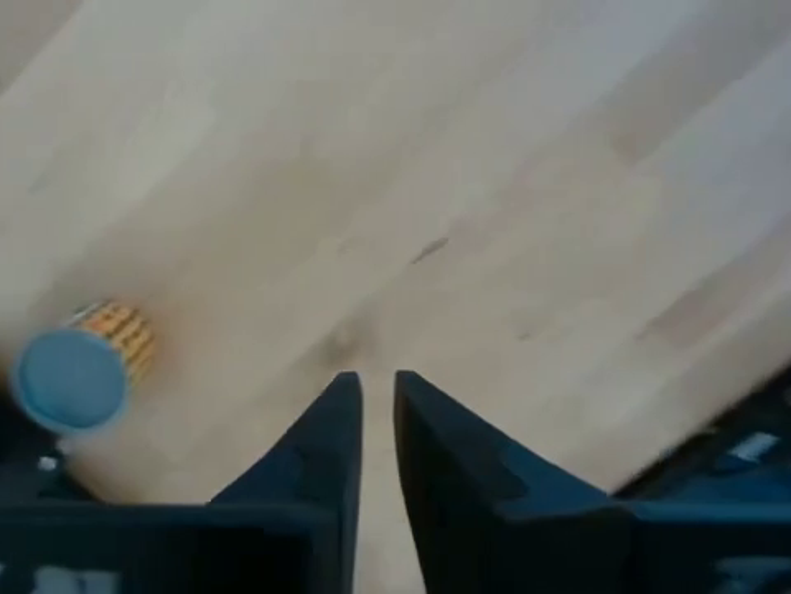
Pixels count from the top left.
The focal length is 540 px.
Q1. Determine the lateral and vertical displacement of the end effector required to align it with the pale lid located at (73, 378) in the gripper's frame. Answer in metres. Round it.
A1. Left 0.15 m, down 0.09 m

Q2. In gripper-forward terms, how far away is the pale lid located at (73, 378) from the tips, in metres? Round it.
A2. 0.17 m

